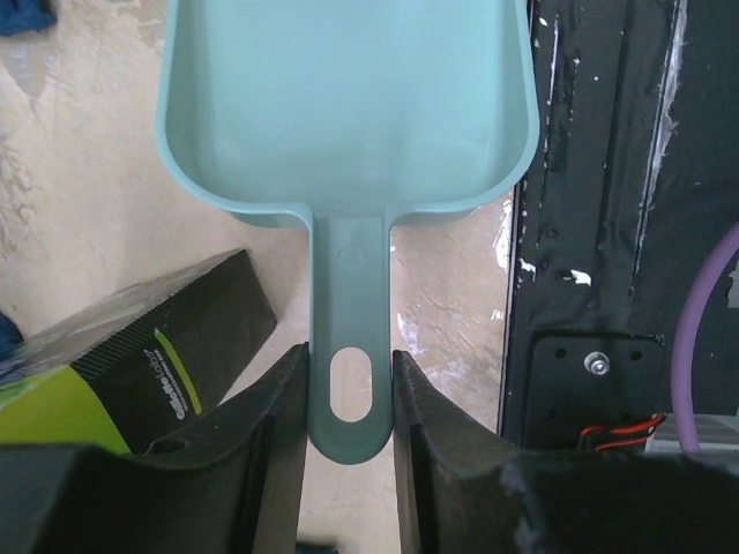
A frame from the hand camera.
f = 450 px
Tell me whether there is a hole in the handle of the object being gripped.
Yes, the handle has an oval hole near its end.
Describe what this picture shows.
A black gripper holds a teal dustpan by its handle above a pale, worn surface, with a green-and-black box on the left and a black panel with a purple cable on the right.
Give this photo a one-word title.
Dustpan
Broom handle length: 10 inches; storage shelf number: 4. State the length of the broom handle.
The broom handle is 10 inches long.
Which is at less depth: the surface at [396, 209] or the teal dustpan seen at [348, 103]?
the surface at [396, 209]
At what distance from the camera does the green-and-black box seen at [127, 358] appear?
156 mm
